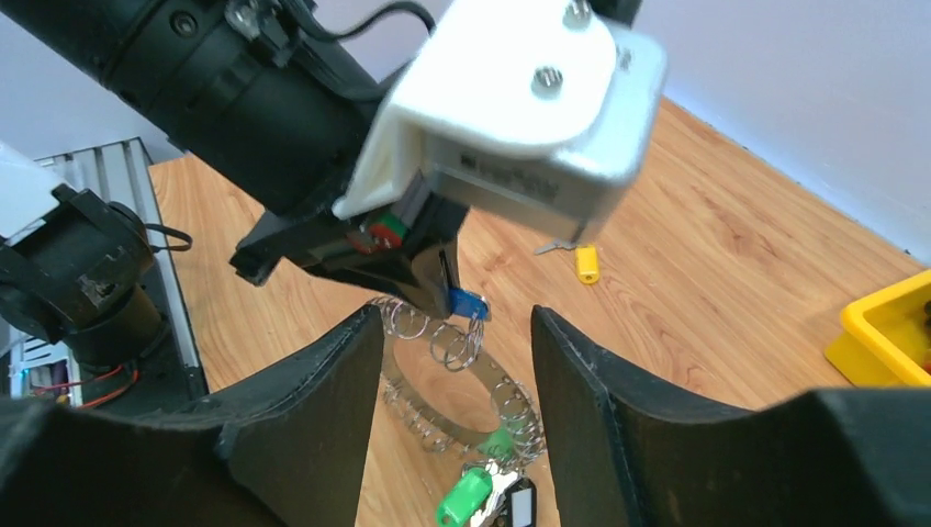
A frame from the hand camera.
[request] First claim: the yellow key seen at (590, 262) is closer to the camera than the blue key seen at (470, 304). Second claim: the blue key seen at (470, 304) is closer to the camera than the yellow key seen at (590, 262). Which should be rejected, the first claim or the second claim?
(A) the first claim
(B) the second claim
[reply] (A) the first claim
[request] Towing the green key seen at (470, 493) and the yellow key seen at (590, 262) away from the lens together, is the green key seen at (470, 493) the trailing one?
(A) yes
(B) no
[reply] (A) yes
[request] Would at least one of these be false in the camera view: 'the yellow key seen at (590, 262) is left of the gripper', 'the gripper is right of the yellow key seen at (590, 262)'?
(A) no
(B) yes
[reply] (B) yes
